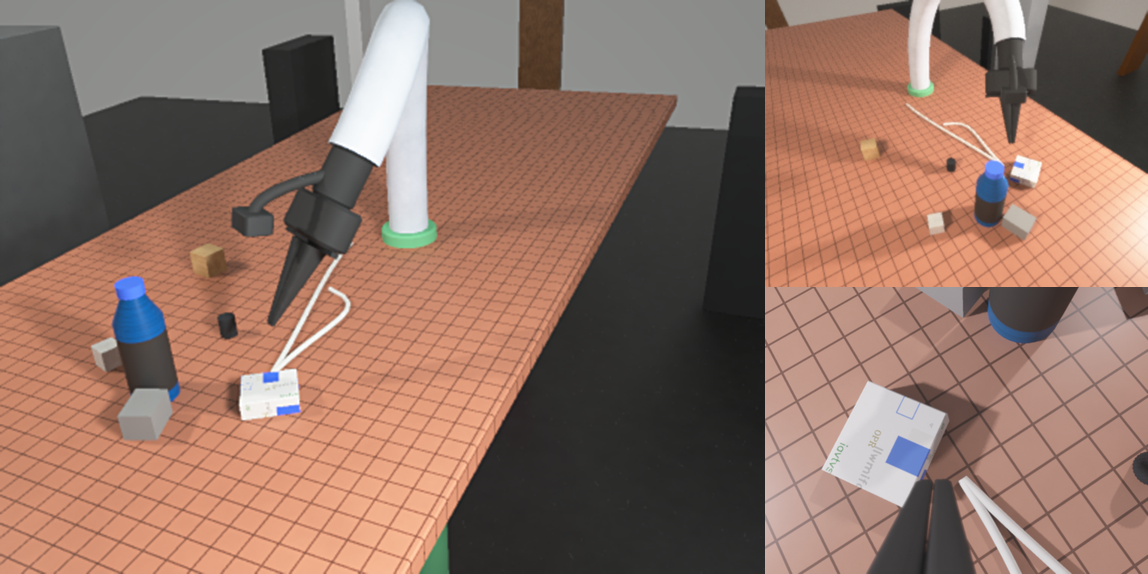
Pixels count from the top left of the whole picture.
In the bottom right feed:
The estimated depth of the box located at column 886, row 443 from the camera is 0.164 metres.
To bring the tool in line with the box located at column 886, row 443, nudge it left.
